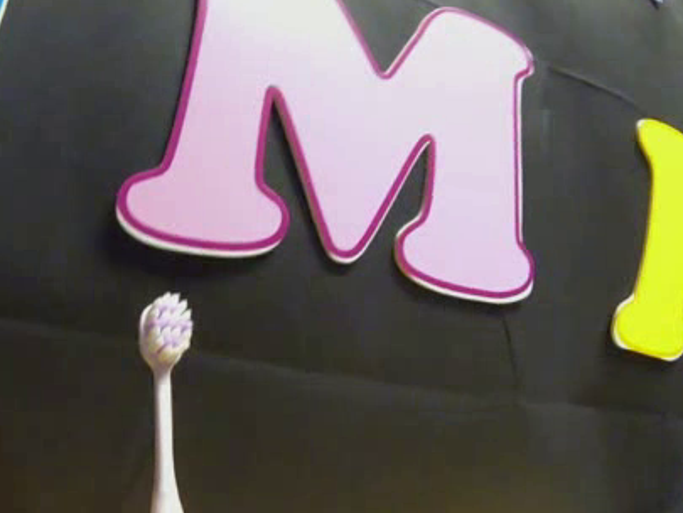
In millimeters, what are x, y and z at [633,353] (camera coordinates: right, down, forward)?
(344, 105, 549)

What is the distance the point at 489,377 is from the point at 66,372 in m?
0.35

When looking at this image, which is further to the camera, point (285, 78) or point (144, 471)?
point (285, 78)

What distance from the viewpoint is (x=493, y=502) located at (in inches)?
18.52

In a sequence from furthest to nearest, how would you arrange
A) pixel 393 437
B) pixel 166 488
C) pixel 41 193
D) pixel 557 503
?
pixel 557 503, pixel 393 437, pixel 41 193, pixel 166 488

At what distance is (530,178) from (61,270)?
1.329 ft

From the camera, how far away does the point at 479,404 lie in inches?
17.80

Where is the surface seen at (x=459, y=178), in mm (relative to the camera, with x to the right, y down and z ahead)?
(100, -74, 441)

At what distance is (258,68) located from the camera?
1.225 ft

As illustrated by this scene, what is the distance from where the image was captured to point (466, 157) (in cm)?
44.6

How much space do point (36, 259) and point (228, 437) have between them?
19.8 centimetres

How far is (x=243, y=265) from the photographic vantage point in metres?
0.37

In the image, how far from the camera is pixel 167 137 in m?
0.34

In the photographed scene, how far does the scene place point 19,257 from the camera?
30.5cm

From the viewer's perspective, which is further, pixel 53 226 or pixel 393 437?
pixel 393 437

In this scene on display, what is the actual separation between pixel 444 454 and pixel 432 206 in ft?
0.77

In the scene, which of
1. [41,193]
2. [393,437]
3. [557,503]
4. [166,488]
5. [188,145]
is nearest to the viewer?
[166,488]

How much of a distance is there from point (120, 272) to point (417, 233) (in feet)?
0.73

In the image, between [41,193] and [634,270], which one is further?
[634,270]

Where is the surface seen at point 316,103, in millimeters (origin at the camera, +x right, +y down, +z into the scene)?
(-13, -128, 389)

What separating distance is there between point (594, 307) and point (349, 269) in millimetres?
286

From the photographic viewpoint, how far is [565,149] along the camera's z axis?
1.664 ft

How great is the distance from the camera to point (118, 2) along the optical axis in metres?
0.34
